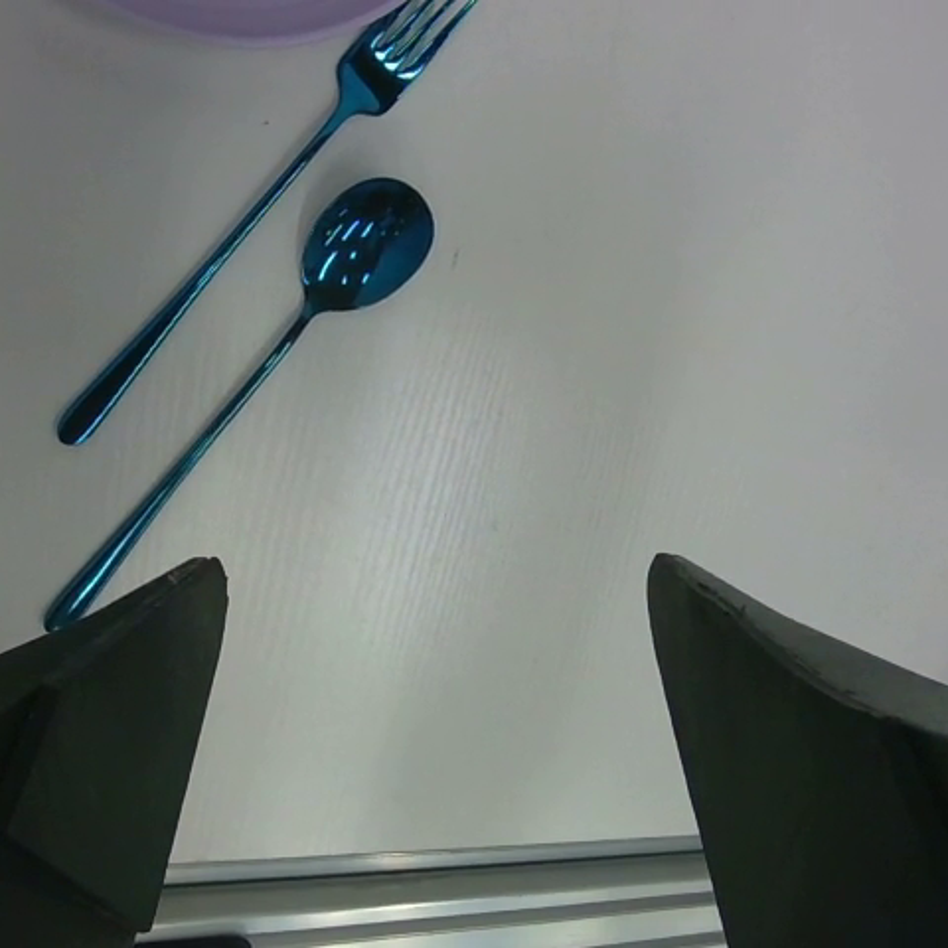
Where does the lilac plate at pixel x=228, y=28 sit, left or right, with respect to the gripper?
Going by the photo, left.
whats the distance gripper tips -> the blue spoon at pixel x=368, y=245
Give it in cm. No need to be exact.
Looks like 16 cm.
Tell me how far the end effector's fingertips are from the fork. Give it in cm. No need to be exact.
Approximately 22 cm.
how far forward along the gripper's axis is the lilac plate relative to the finger tips
Give it in cm. No need to be exact.
Close to 19 cm.
